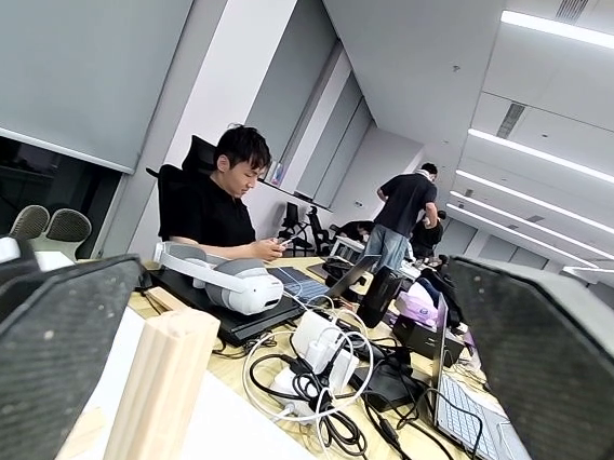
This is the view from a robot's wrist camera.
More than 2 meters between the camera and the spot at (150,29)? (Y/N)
N
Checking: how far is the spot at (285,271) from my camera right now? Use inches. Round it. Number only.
50
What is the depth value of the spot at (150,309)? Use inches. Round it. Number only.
23
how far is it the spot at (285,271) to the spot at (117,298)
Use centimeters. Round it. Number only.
119
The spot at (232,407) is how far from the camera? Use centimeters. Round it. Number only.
43
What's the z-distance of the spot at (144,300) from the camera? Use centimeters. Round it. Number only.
59
